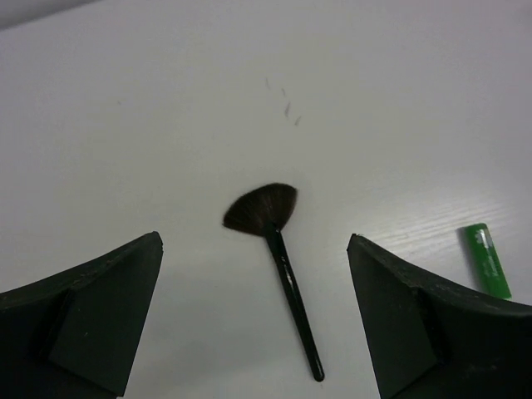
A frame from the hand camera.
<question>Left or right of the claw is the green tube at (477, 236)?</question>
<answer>Right, I think.</answer>
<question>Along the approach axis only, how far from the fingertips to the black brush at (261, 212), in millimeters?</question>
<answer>117 millimeters forward.</answer>
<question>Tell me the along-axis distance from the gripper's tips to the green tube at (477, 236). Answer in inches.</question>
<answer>Still 3.1 inches.</answer>
